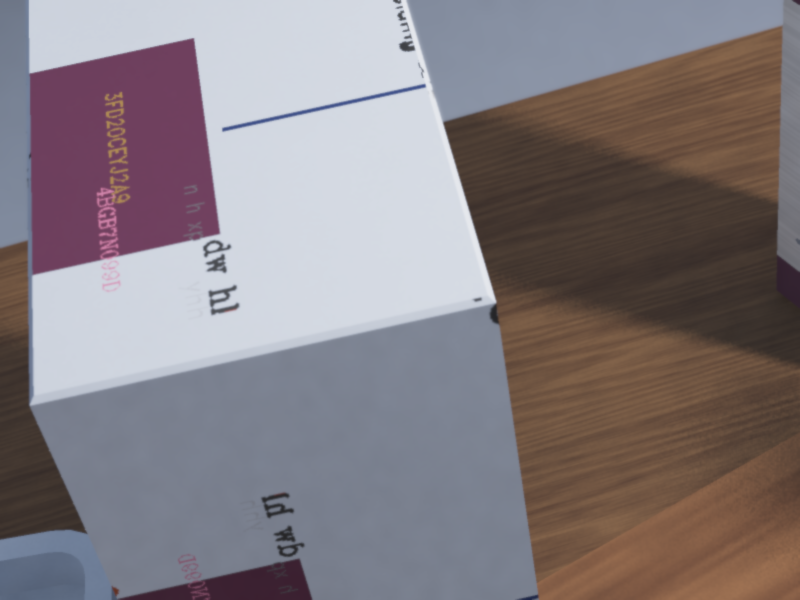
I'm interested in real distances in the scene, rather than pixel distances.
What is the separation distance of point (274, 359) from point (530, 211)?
1.032 feet

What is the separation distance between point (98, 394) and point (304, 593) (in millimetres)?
53

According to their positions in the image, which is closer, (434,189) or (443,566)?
(434,189)

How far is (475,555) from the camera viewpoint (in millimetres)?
249

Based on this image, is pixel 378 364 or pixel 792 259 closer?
pixel 378 364

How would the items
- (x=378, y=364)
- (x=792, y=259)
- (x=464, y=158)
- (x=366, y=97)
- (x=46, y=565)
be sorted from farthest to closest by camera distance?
(x=464, y=158)
(x=792, y=259)
(x=46, y=565)
(x=366, y=97)
(x=378, y=364)

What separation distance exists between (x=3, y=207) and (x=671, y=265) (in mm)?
1173

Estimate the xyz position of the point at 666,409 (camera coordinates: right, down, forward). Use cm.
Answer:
(7.3, 3.0, 45.8)

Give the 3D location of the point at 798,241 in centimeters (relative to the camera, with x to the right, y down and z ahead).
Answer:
(10.8, -1.6, 45.8)

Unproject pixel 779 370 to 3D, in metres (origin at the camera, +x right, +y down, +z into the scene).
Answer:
(0.104, 0.019, 0.462)

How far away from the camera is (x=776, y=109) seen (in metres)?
0.54

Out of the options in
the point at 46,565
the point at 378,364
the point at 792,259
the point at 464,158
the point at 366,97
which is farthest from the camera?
the point at 464,158

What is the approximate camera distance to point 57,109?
25.4 centimetres

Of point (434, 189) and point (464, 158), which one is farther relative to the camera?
point (464, 158)

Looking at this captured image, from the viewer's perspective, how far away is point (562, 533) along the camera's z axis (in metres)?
0.43

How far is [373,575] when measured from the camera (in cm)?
24.8

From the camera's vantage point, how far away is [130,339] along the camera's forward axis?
21.7cm

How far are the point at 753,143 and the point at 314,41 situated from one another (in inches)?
11.79

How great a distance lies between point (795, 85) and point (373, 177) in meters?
0.22

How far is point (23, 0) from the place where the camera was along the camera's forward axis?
5.964ft

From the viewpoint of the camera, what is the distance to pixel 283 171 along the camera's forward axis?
236 millimetres

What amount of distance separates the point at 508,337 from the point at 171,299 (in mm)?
272

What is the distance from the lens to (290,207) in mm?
230
